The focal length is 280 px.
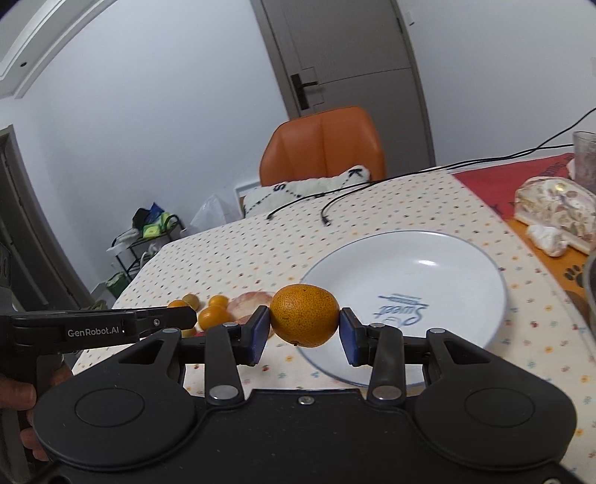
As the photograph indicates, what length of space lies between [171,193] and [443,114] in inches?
74.44

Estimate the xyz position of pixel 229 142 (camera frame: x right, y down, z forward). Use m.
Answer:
(-0.505, -0.684, 1.690)

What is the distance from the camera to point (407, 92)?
149.6 cm

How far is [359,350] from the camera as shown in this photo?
9.5 centimetres

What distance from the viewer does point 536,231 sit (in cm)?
26.8

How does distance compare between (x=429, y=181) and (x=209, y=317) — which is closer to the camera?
(x=209, y=317)

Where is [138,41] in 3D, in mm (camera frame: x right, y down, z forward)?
(-1181, -1443, 1274)

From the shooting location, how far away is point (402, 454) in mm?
38

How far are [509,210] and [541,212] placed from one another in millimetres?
82

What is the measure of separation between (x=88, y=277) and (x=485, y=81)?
3.48 m

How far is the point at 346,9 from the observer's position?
4.051 ft

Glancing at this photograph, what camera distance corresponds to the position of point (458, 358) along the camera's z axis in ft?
0.25

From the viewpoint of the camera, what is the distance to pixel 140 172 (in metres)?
1.77

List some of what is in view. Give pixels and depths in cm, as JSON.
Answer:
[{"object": "worktop", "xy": [261, 253], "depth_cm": 46.8}, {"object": "white plate", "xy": [440, 261], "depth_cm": 28.5}]

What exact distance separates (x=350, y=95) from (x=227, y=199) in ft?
3.53

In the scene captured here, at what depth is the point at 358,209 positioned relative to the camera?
0.51m

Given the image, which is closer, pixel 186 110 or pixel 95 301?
pixel 186 110

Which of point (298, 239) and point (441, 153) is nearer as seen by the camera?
point (298, 239)
